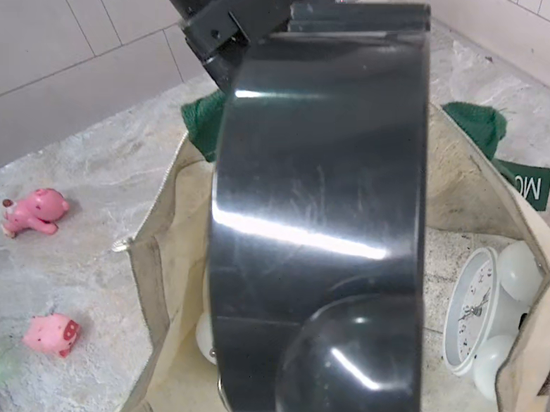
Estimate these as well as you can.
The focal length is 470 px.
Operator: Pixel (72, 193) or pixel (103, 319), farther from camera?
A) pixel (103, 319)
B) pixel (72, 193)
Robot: B)
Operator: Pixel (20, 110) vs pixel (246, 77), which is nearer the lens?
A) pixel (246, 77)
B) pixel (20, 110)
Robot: A)
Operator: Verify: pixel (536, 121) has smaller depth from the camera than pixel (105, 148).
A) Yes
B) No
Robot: A)
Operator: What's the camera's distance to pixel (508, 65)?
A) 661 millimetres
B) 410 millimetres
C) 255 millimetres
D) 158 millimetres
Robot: A)
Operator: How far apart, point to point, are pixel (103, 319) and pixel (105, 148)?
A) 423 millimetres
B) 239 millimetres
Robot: B)
